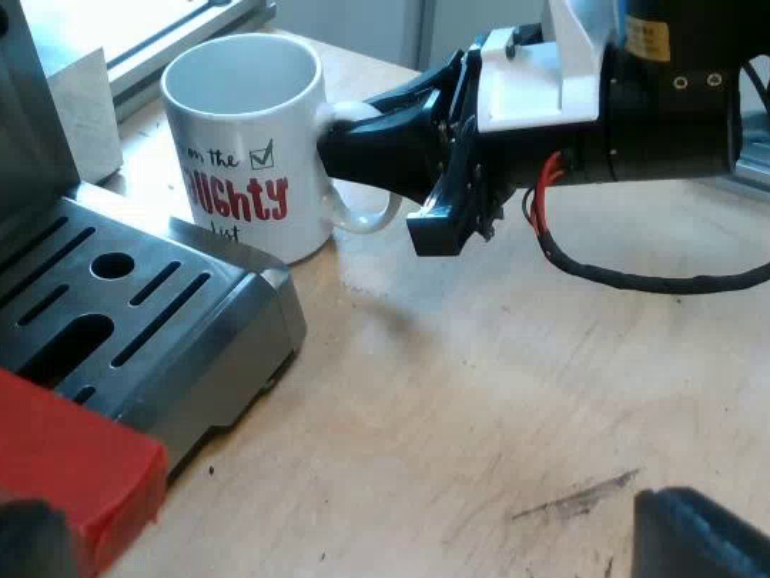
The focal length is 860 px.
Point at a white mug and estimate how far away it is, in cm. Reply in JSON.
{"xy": [211, 89], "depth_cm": 46.1}
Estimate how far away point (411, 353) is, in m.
0.44
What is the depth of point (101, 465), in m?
0.14
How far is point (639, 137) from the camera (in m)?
0.34
